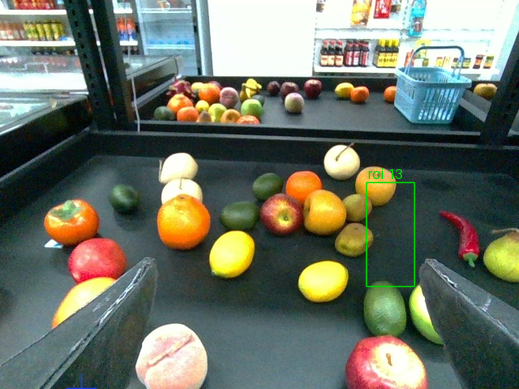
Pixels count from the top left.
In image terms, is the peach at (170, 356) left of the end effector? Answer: yes
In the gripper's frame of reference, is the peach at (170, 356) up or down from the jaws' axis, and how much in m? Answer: 0.266 metres down
